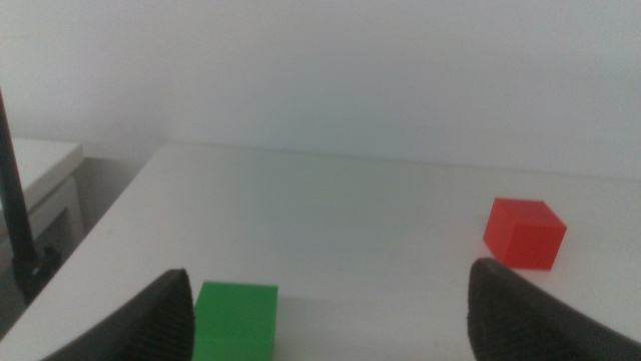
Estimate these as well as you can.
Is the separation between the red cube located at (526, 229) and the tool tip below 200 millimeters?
No.
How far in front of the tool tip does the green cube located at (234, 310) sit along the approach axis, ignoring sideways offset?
~140 millimeters.
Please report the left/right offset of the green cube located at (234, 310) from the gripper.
59 millimeters to the left.
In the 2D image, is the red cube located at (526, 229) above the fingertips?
Yes.
